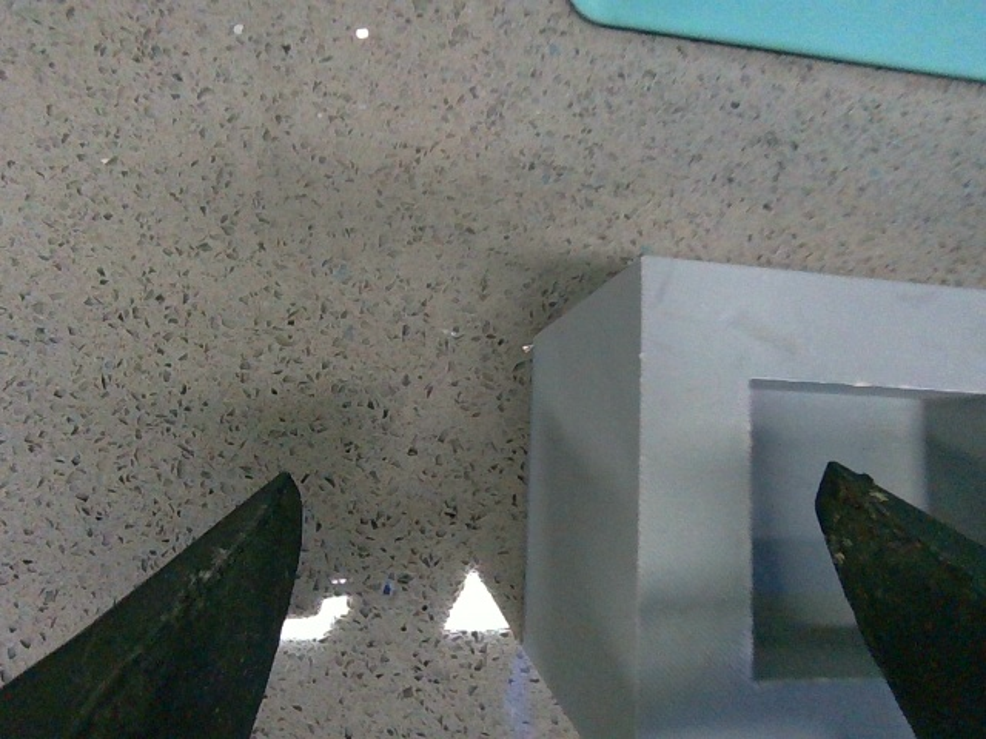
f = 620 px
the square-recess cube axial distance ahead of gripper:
9 mm.
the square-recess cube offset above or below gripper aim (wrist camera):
Up by 14 mm.
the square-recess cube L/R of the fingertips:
Right.
